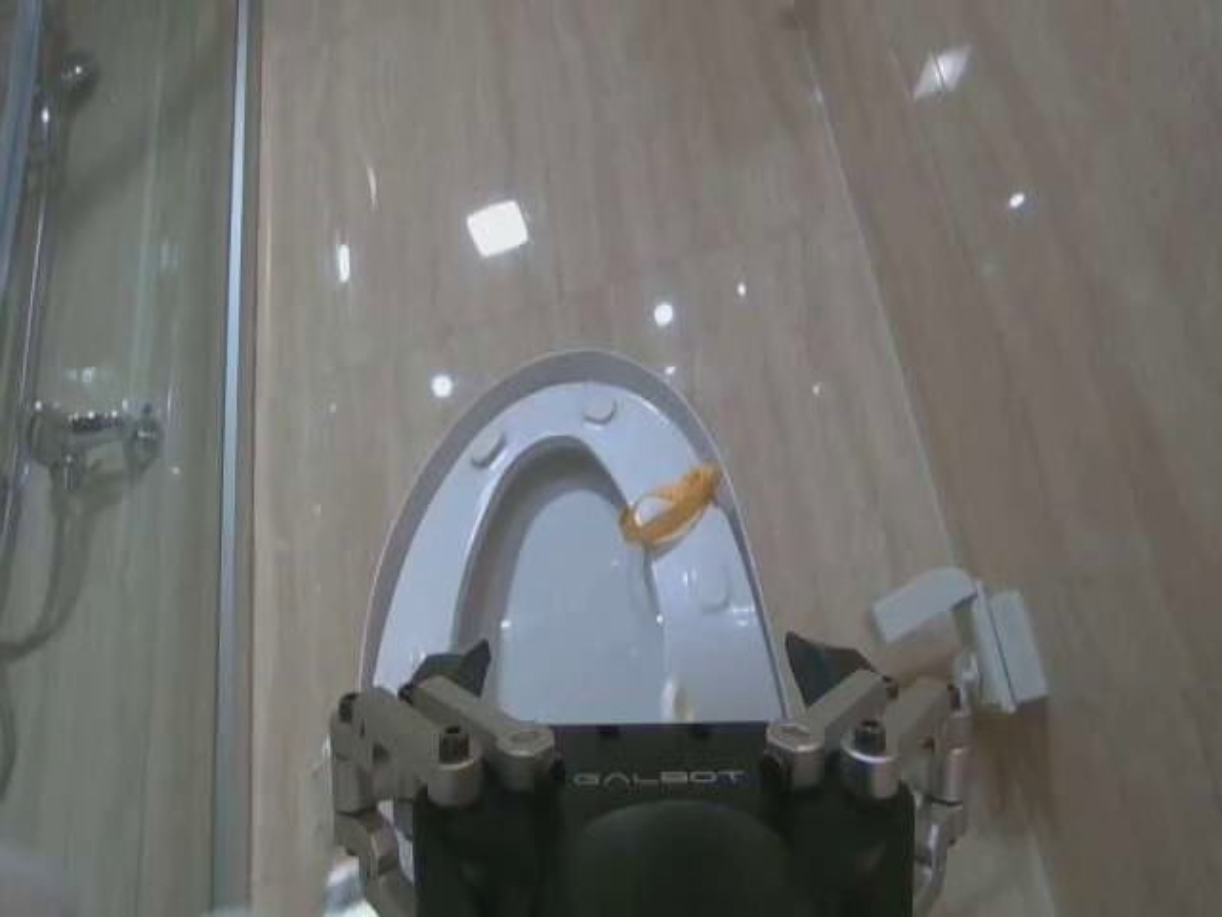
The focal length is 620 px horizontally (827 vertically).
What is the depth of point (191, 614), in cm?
96.0
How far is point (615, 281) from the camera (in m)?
1.026
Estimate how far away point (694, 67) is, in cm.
110.3
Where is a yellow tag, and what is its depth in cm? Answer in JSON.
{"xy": [694, 491], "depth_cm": 56.2}
